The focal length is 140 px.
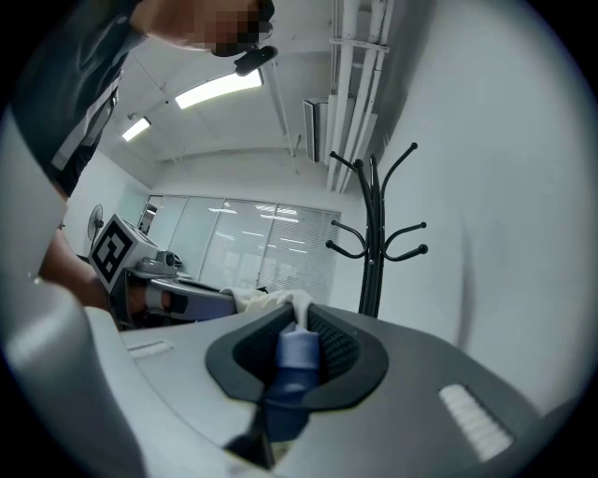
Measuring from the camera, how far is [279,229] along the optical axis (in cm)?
216.2

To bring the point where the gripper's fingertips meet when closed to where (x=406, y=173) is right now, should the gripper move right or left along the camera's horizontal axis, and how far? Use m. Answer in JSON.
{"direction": "right", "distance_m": 0.870}

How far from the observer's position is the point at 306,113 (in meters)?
1.427

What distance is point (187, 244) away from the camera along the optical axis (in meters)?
2.248

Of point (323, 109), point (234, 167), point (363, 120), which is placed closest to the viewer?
point (363, 120)

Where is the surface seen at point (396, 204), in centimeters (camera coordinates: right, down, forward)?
(84.5, -26.2, 109.1)

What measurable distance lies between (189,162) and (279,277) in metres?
3.386

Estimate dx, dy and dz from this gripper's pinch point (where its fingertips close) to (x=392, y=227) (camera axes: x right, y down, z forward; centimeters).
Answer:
(81.3, -11.7, 100.0)

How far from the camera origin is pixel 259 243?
84.89 inches

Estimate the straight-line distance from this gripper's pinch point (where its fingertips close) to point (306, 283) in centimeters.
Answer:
192.5

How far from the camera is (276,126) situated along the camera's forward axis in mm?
1946

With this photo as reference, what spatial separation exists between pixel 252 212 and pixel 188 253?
1.476 metres

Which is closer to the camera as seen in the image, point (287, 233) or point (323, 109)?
point (323, 109)

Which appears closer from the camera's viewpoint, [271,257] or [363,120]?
[363,120]

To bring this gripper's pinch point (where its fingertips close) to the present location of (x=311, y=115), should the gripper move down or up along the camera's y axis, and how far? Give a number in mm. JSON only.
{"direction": "up", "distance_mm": 1471}

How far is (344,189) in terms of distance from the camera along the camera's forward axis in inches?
83.16

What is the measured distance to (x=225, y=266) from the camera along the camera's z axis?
2131 millimetres

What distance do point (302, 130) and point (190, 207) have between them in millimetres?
2552

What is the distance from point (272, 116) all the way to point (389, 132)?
165.9 cm

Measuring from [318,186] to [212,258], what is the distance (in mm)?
2167

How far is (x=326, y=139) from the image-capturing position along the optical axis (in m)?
1.596

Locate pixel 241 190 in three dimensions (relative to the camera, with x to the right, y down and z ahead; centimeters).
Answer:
(-105.5, -78.2, 235.0)

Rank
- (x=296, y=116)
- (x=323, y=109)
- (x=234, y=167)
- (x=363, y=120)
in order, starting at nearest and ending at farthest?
(x=363, y=120) → (x=323, y=109) → (x=296, y=116) → (x=234, y=167)

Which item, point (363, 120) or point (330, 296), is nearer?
point (363, 120)

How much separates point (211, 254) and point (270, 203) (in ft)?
4.458

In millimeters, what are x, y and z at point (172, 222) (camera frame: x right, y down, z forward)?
(-2679, -251, 2344)

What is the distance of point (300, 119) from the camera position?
1.709 metres
